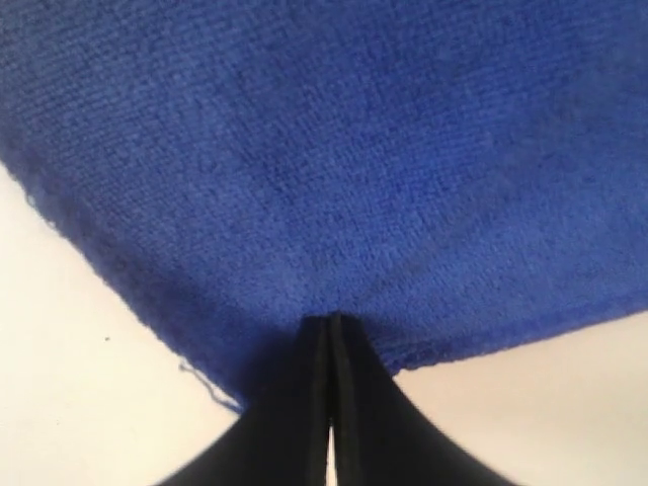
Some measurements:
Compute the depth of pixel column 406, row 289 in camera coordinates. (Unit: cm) 11.3 centimetres.
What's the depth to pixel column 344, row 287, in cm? 11.1 centimetres.
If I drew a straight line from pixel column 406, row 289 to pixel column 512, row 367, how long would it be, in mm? 43 millimetres.
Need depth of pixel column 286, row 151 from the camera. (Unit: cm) 9.5 centimetres.
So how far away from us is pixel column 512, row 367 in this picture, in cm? 13.2 centimetres.
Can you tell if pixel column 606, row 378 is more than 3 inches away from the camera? Yes.
